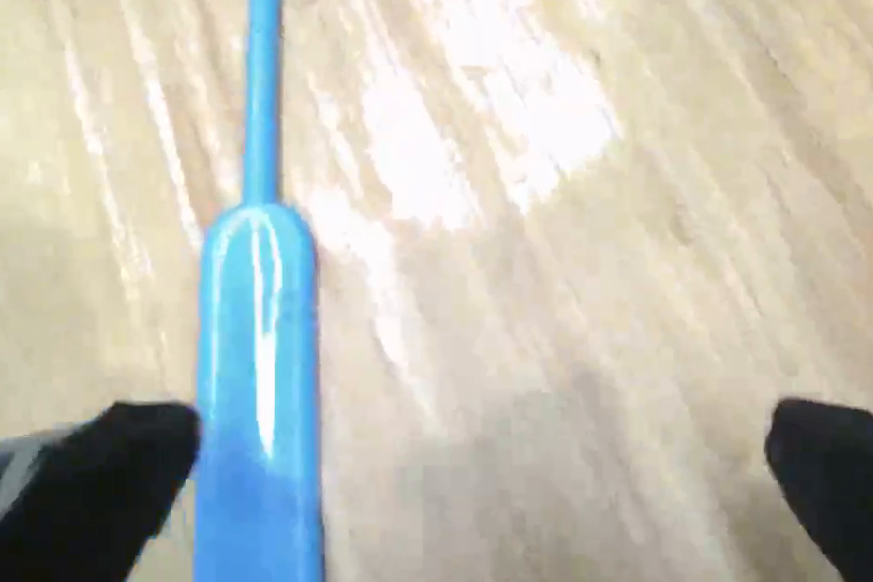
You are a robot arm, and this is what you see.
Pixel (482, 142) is 0.0 cm above the work surface.
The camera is 16.7 cm above the work surface.
